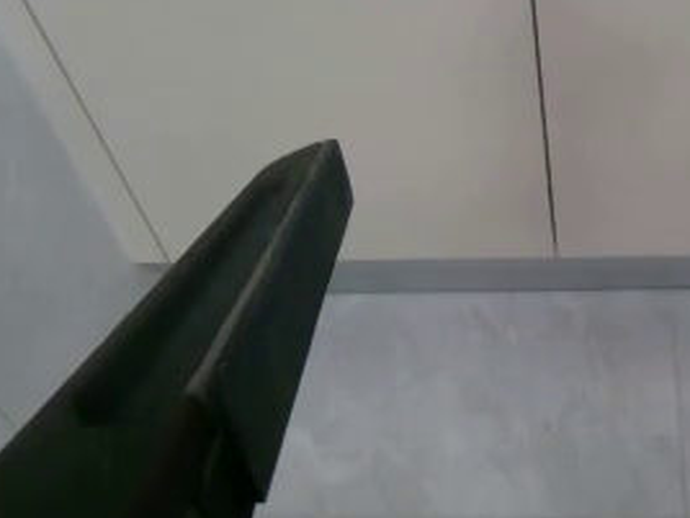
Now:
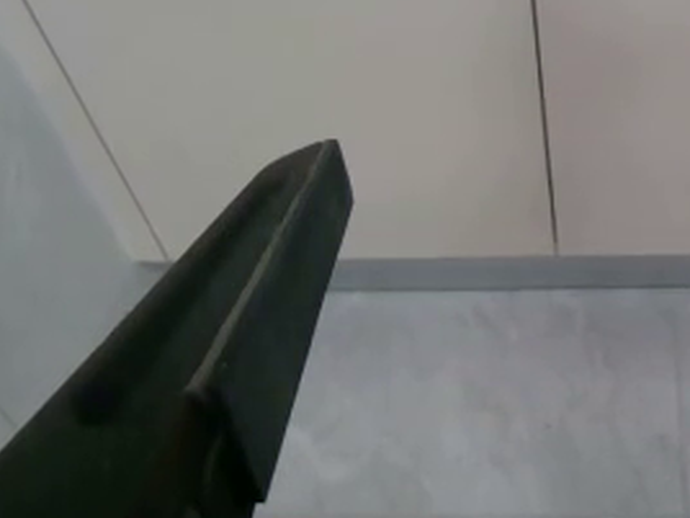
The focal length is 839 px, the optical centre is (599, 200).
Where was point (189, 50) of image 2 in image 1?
[189, 51]
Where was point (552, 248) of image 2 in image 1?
[551, 250]
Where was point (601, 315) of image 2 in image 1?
[600, 317]
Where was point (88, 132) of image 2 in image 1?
[89, 133]
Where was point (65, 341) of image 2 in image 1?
[65, 341]
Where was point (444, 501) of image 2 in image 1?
[443, 502]
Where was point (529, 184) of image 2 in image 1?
[528, 185]
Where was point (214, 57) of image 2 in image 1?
[215, 58]
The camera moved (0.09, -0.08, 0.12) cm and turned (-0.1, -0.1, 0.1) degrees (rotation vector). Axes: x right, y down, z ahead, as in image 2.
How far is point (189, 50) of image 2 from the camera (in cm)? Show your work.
Same point in image 1: (189, 51)
Lens distortion: small
Corrected for the turn = (189, 51) rotated by (0.1, 0.1, -0.1) degrees = (190, 50)
Disparity in x = 190 - 189 = 1 px, too small to triangulate
Depth by eye ≈ 70.5 cm
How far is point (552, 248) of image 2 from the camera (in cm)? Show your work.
Same point in image 1: (551, 250)
Lens distortion: small
Corrected for the turn = (551, 250) rotated by (0.1, 0.1, -0.1) degrees = (553, 249)
Disparity in x = 553 - 552 = 1 px, too small to triangulate
Depth by eye ≈ 89.2 cm
